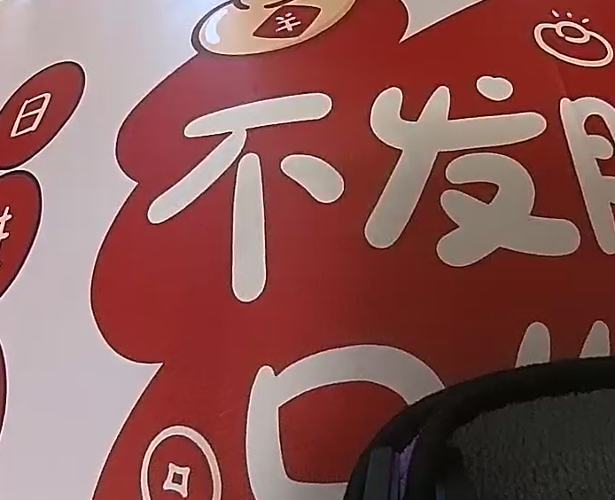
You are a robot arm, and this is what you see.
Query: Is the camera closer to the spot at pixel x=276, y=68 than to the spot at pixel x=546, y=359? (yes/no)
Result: No.
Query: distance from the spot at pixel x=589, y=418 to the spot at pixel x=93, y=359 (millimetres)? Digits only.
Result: 145
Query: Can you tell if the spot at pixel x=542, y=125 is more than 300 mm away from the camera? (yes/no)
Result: No.
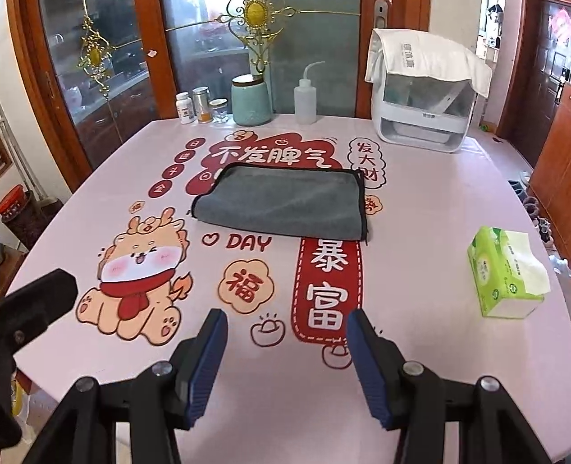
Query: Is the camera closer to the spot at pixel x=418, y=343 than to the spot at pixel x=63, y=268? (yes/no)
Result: Yes.
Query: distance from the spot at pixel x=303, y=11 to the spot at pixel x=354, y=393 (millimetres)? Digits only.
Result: 876
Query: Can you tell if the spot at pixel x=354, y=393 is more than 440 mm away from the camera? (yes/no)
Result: No.
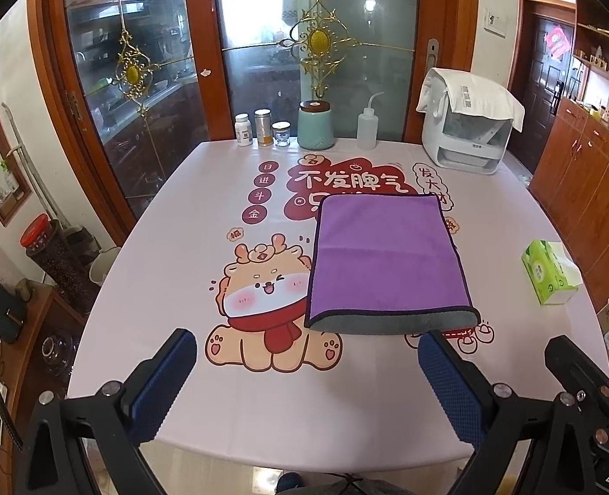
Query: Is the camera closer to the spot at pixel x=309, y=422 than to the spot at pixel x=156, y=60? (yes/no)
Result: Yes.
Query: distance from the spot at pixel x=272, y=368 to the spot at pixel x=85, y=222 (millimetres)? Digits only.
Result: 1502
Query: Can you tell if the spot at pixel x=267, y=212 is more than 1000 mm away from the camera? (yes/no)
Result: No.
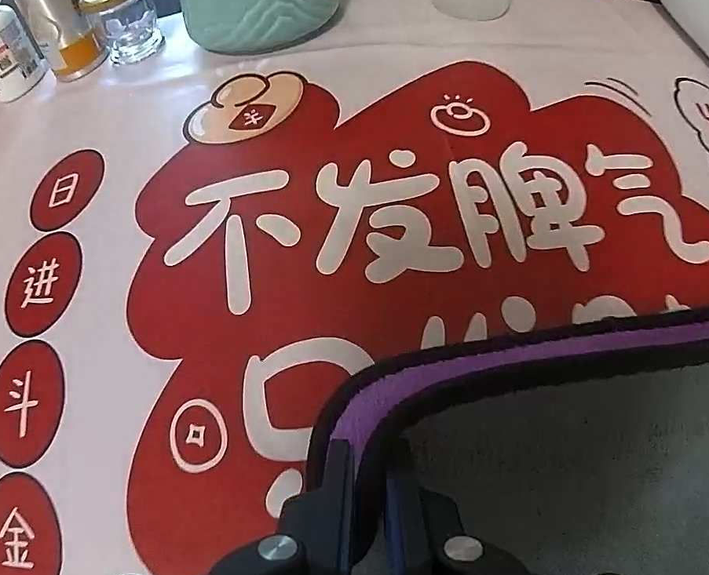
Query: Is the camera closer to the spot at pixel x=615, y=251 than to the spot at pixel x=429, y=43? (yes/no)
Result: Yes.
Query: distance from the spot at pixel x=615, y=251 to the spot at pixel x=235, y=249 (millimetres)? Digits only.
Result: 184
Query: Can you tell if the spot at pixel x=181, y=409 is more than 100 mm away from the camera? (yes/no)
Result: Yes.
